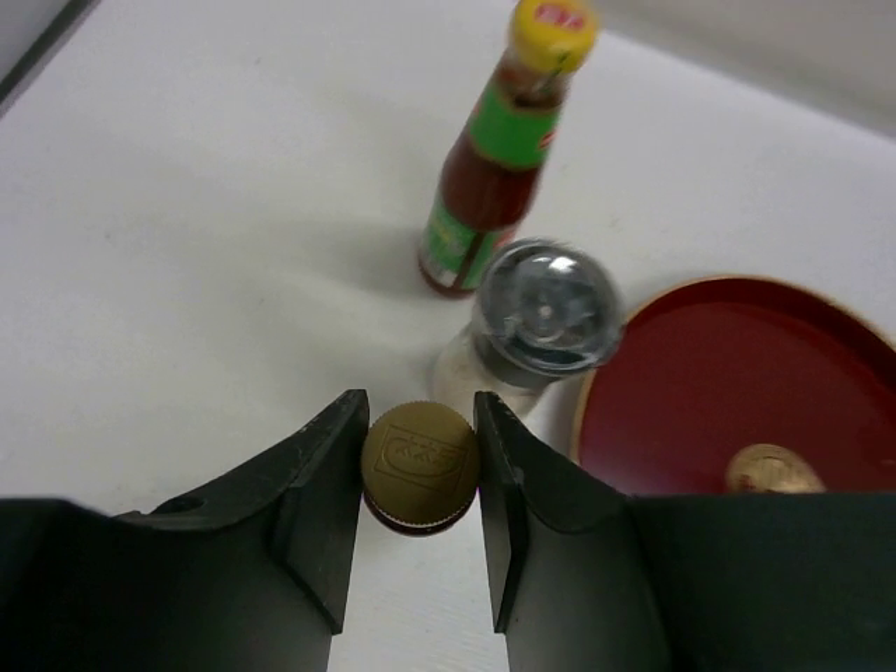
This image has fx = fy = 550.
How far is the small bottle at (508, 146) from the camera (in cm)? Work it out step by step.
Real size ≈ 4.0 cm
Edges: (463, 129), (543, 160)
Apparent size = √((543 − 463)² + (160 − 129)²) = 86 px
Distance from the camera = focal length × real size ÷ apparent size = 550 × 4.0 ÷ 86 = 25.6 cm
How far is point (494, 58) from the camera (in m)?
0.460
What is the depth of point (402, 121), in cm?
41.7
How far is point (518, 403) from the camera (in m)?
0.278
